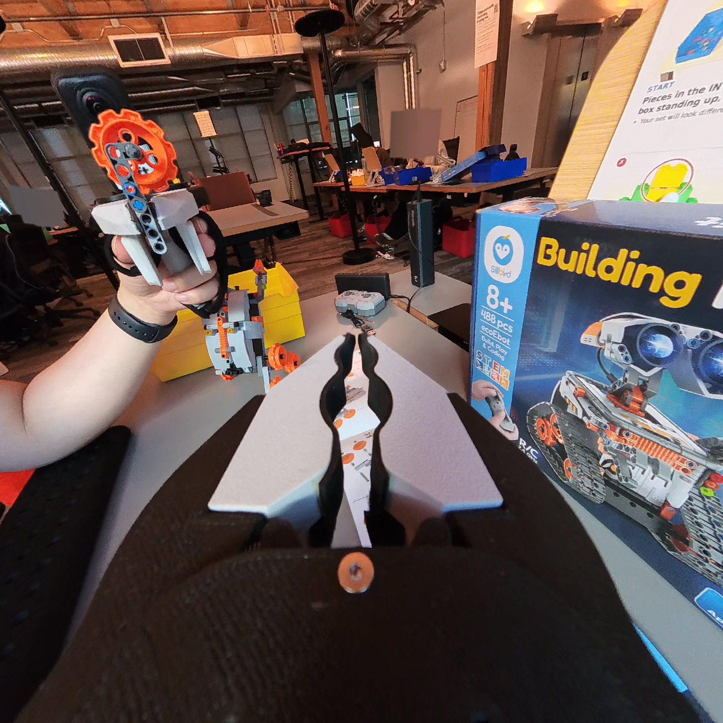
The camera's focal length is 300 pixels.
**Question:** How far does the gear located at (133, 151) lie from the point of view of this shot? (Unit: mm)
**Answer:** 166 millimetres

**Question:** From where this photo was taken, how far away is the grey controller located at (359, 301)? (Unit: mm)
**Answer:** 619 millimetres

**Question:** From the camera's viewpoint, is the black wristband located at (137, 325) closer in than the beam located at (137, 196)? Write 1 for yes and 0 for no.
**Answer:** 0

**Question:** Can you tell if the grey table located at (188, 410) is more than 590 millimetres away from the camera? Write 1 for yes and 0 for no.
**Answer:** 0

**Question:** What depth does the camera see the printed sheet located at (354, 429) at? (Unit: mm)
**Answer:** 368 millimetres

**Question:** Compute the depth of the spot at pixel (24, 44) in camera coordinates. (Unit: mm)
**Answer:** 4271 millimetres

